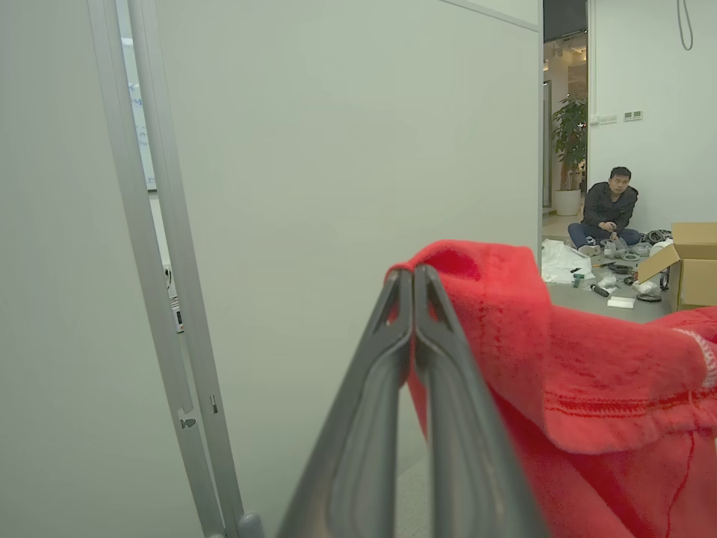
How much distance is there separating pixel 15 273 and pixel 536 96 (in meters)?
1.157

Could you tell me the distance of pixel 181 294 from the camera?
2.045 ft

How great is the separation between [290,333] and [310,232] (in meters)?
0.202

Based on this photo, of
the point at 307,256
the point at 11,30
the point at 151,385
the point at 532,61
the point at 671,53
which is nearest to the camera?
the point at 11,30

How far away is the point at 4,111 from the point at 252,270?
0.382 metres

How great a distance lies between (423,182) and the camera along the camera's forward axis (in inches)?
32.80

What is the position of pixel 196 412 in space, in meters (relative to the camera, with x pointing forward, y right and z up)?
(0.671, -0.281, -0.251)

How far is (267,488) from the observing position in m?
0.773

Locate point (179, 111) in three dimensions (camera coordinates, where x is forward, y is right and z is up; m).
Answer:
(0.564, -0.268, 0.237)

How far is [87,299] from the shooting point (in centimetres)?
55.4

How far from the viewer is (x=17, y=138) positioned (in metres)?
0.482

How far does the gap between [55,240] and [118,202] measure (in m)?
0.092

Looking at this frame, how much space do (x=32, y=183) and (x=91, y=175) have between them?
0.066m

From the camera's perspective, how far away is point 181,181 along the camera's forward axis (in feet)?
1.929

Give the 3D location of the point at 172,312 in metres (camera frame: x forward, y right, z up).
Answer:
(0.620, -0.299, -0.070)

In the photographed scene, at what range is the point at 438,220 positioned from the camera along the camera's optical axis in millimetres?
880

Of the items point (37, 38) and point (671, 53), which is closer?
point (37, 38)

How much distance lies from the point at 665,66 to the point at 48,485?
3960mm

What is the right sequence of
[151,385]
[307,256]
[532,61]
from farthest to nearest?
[532,61] → [307,256] → [151,385]

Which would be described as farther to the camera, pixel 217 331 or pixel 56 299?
pixel 217 331

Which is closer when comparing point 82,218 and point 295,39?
point 82,218

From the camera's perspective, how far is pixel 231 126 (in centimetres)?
60.7

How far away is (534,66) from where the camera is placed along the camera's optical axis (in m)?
0.939
